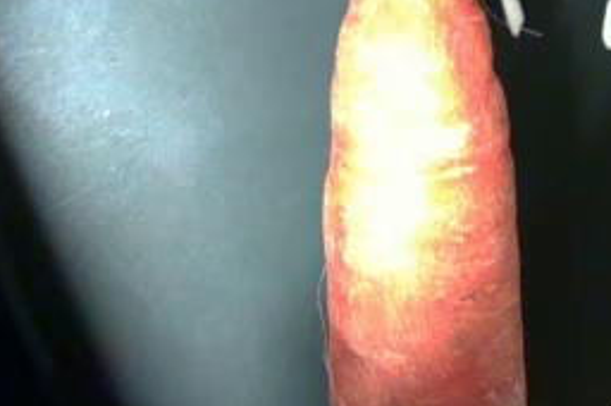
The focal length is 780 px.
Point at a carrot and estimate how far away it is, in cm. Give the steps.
Position in the image: (423, 263)
Opposite edges: (328, 256), (516, 248)
Size in the image = sqrt((516 - 328)^2 + (256 - 248)^2) = 188 px
Actual size: about 2.0 cm
Depth = focal length * actual size / size in the image = 780 * 2.0 / 188 = 8.3 cm
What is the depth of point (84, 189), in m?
0.104
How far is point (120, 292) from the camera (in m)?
0.107
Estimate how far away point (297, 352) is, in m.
0.112
